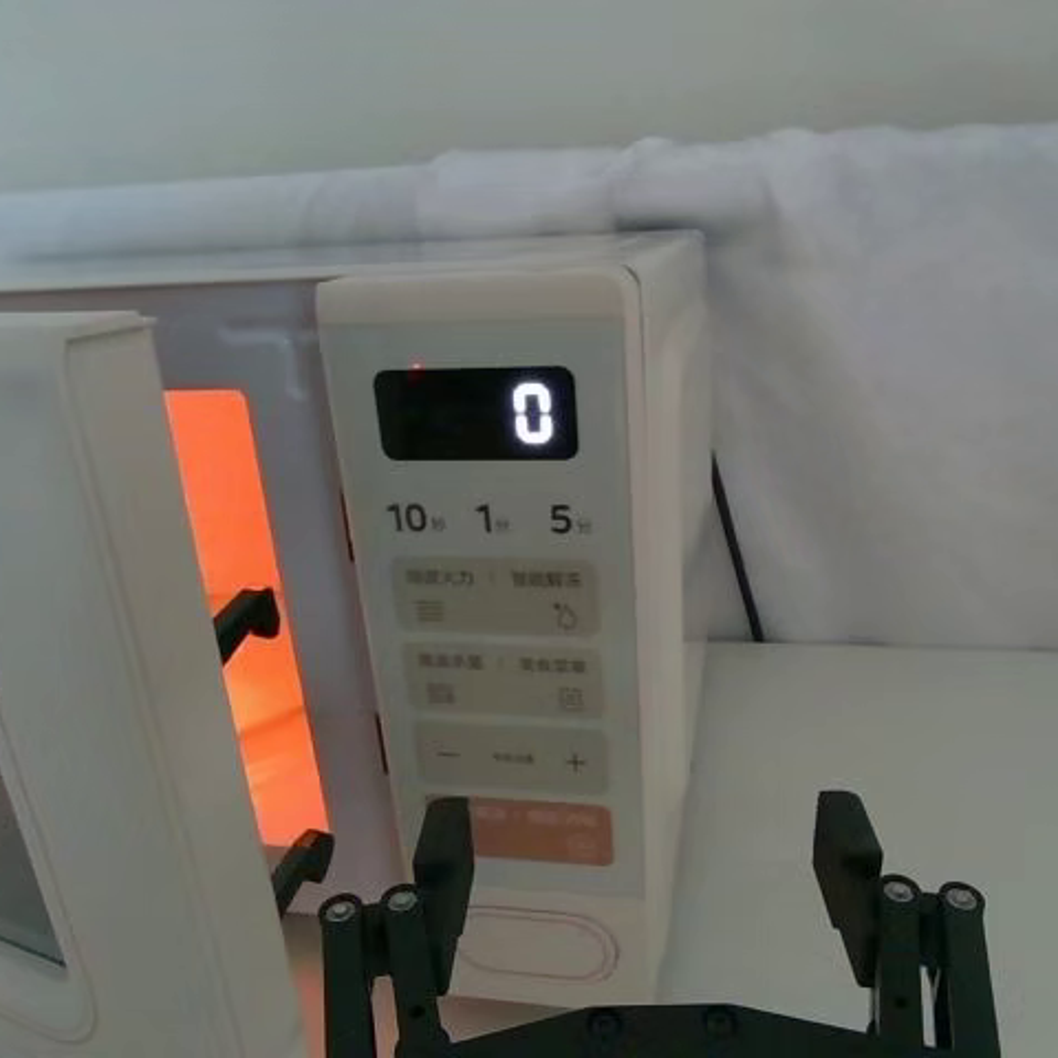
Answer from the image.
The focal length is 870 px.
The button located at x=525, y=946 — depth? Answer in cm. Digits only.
28.1
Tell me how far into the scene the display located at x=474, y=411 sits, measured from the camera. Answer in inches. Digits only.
8.6
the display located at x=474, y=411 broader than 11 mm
Yes
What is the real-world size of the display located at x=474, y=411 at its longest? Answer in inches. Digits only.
2.0
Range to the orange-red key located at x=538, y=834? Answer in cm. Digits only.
26.4
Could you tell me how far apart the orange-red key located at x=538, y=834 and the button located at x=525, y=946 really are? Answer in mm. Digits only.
46
